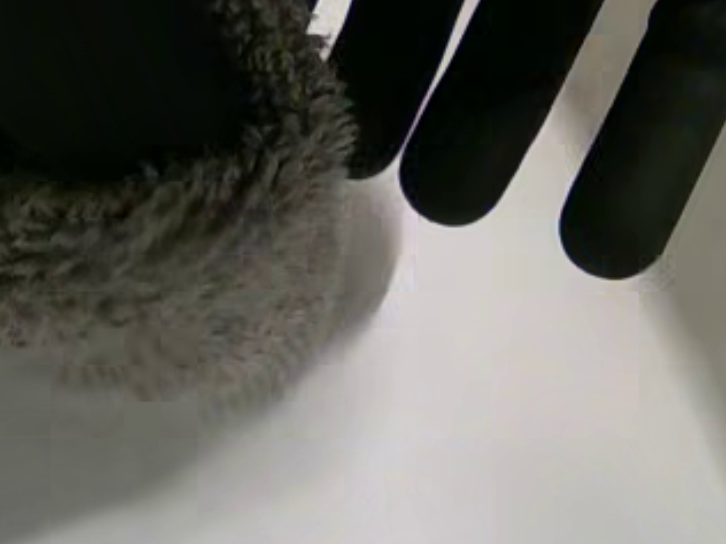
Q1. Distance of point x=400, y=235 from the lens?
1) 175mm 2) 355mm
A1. 2)

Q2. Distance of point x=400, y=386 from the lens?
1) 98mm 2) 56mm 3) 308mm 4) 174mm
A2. 3)

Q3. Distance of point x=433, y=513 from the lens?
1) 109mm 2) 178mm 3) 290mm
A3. 3)

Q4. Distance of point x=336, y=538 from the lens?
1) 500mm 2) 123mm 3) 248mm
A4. 3)

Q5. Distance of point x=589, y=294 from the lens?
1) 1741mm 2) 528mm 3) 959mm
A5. 2)

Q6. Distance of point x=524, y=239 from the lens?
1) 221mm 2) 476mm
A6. 2)

